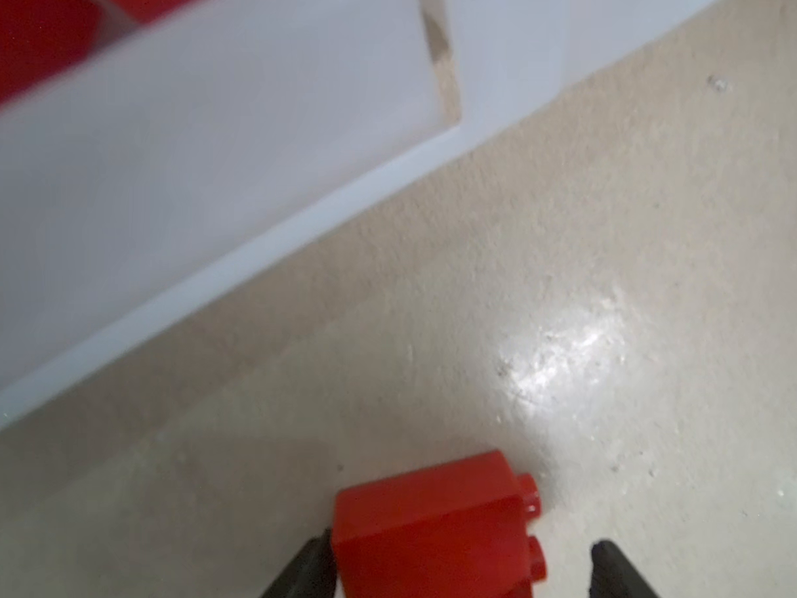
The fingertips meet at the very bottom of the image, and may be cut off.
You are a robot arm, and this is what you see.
What's the move from fingertips to the red lego at x=440, y=562, per gripper axis?

4 mm left, then 5 mm up, then 2 mm back

